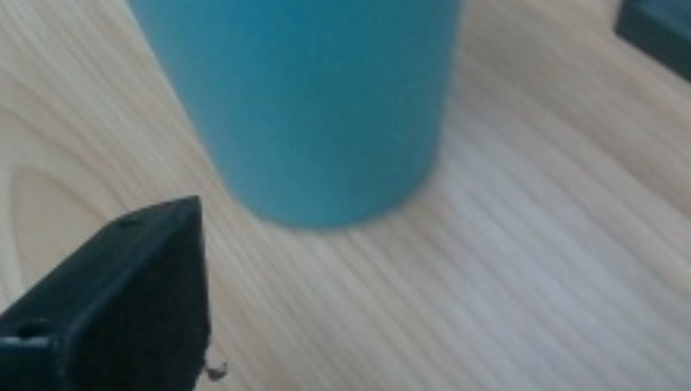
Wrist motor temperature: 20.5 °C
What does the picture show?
A blurry close-up shows the lower part of a teal, tapered cup-like object on a light wood-grain surface, with black parts at the lower left and upper right edges.
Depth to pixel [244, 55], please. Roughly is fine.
I'd say 12 cm.
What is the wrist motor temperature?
The wrist motor temperature is 20.5 °C.
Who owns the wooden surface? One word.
Unknown
